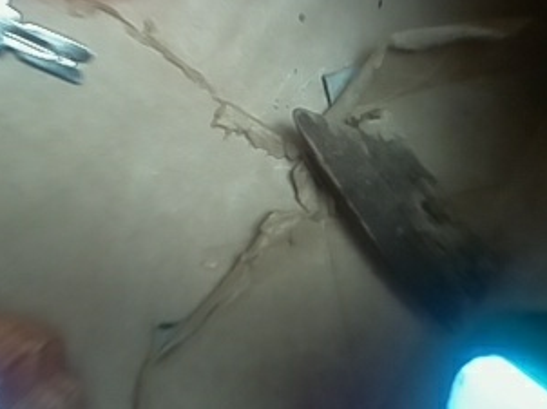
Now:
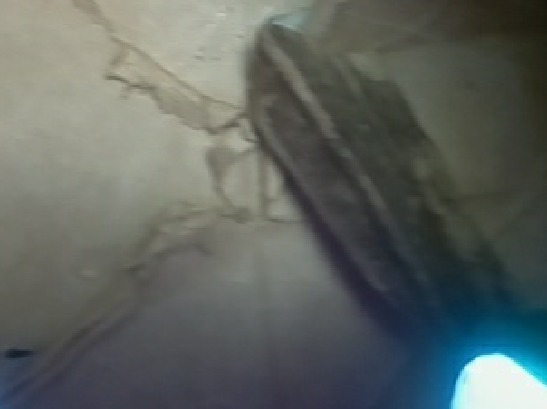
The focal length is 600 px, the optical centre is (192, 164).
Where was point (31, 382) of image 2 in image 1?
[179, 345]
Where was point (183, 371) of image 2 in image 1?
[282, 328]
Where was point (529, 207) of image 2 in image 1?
[513, 193]
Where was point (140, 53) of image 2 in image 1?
[235, 107]
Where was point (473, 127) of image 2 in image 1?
[470, 141]
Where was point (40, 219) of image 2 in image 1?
[173, 230]
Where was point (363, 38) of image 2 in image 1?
[390, 85]
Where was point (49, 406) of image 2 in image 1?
[190, 361]
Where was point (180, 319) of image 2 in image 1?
[276, 292]
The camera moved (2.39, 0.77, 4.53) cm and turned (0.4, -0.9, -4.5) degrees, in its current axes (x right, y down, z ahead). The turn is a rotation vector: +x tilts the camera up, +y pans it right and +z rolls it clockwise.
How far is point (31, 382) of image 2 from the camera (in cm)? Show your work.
Match in image 1: (179, 345)
Lens distortion: small
With the camera's turn undone = (179, 345) rotated by (-0.4, 0.9, 4.5) degrees = (174, 348)
Parallax in x = 174 - 31 = 143 px
Pixels from centre = 174 - 192 = -18 px
Depth = (focal length · move right - pixels from centre · move ahead) / parallax = (600 · 2.39 - (-18) · 4.53) / 143 = (1434 - (-81.54)) / 143 = 1515.54 / 143 = 10.6 cm
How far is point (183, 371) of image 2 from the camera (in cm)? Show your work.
Match in image 1: (282, 328)
Lens distortion: small
With the camera's turn undone = (282, 328) rotated by (-0.4, 0.9, 4.5) degrees = (278, 340)
Parallax in x = 278 - 183 = 95 px
Pixels from centre = 278 - 192 = 86 px
Depth = (focal length · move right - pixels from centre · move ahead) / parallax = (600 · 2.39 - 86 · 4.53) / 95 = (1434 - 389.58) / 95 = 1044.42 / 95 = 11.0 cm
